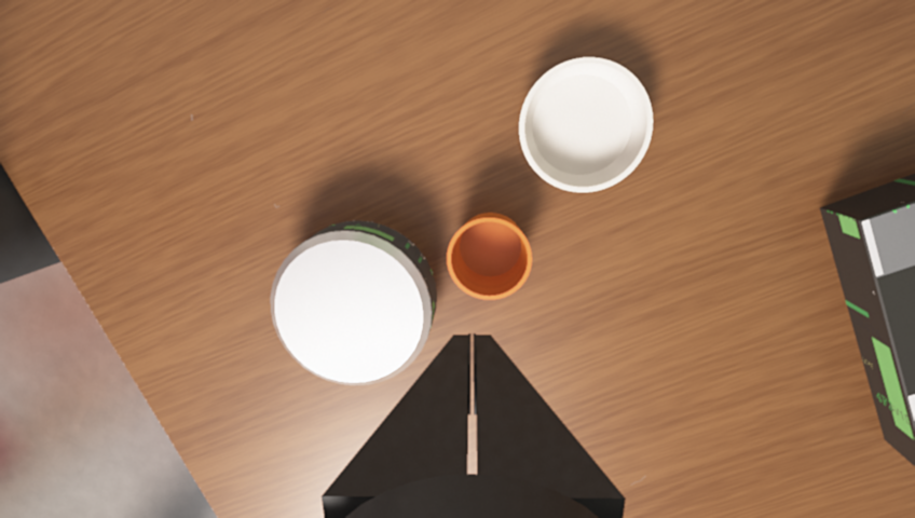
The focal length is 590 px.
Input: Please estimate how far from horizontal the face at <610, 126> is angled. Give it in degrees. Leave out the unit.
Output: 0
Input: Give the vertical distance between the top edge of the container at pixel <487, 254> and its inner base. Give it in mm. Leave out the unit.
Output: 26
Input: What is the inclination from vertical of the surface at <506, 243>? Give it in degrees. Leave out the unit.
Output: 90
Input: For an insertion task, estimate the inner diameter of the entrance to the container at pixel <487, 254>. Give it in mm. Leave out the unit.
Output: 38
